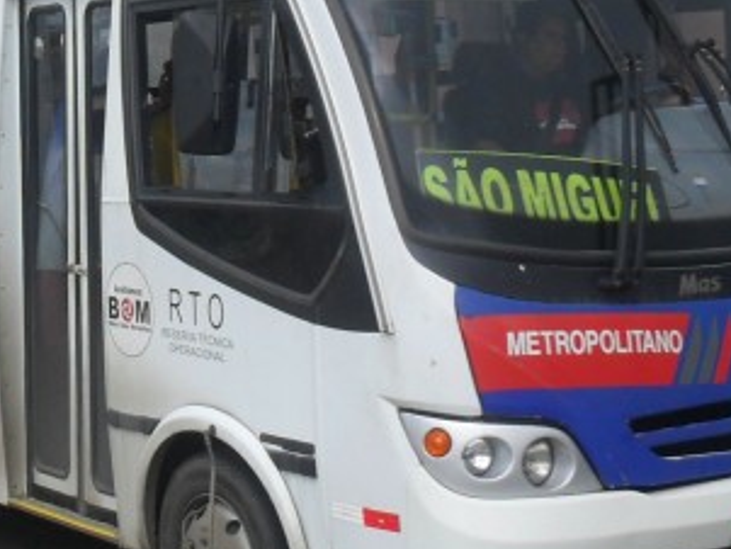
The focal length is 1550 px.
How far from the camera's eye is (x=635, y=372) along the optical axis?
14.6 ft

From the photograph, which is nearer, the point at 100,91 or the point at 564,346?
the point at 564,346

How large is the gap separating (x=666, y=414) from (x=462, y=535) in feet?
2.40

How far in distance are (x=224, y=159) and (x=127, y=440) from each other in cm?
114

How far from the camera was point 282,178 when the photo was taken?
4.89m

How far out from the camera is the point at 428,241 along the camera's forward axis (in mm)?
4401

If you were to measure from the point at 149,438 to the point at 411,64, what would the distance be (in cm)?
166

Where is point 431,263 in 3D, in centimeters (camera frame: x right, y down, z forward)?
(18, -3, 437)

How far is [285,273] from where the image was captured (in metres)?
4.84

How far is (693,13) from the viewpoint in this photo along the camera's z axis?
5147mm

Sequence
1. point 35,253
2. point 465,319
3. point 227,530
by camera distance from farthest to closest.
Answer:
point 35,253, point 227,530, point 465,319

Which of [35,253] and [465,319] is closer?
[465,319]

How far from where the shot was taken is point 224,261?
5077 millimetres

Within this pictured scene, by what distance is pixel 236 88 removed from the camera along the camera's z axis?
199 inches

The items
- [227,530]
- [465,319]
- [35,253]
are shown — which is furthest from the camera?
[35,253]

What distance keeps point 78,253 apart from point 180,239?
0.75 meters

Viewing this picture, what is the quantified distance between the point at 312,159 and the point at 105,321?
1.31 meters

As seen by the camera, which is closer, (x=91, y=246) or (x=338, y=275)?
(x=338, y=275)

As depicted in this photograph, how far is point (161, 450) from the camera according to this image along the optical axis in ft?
17.6

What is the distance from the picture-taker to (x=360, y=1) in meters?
4.73

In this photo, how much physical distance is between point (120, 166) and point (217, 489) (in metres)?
1.29

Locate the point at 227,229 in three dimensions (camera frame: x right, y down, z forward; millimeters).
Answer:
(-456, -148, 5085)

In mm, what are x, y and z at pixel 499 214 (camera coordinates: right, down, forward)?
(382, -171, 4465)
